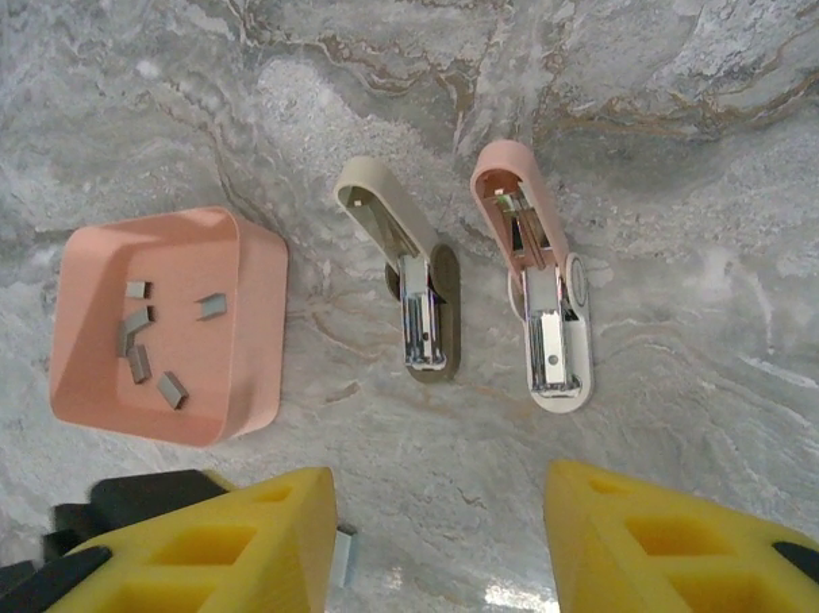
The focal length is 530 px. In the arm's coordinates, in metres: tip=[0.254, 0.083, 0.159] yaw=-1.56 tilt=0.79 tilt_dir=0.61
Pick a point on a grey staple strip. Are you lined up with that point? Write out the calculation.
Grey staple strip: at (169, 386)
Going straight down, the gripper lands at: (613, 428)
Gap right in the picture ~ -0.284 m
Gap up in the picture ~ 0.021 m
Picture right, in the arm's axes = (cos(yaw), sin(yaw)) = (cos(-1.56), sin(-1.56)) = (0.011, -1.000)
Picture up, in the arm's axes = (-sin(yaw), cos(yaw)) = (1.000, 0.011)
Move = gap right * picture right + gap up * picture up = -0.284 * (0.011, -1.000) + 0.021 * (1.000, 0.011) = (0.018, 0.284) m
New position = tip + move = (0.254, 0.083) + (0.018, 0.284) = (0.272, 0.367) m
Length of the move = sqrt(0.018**2 + 0.284**2) = 0.285 m
Lined up (within 0.02 m)? 0.285 >= 0.02, so no
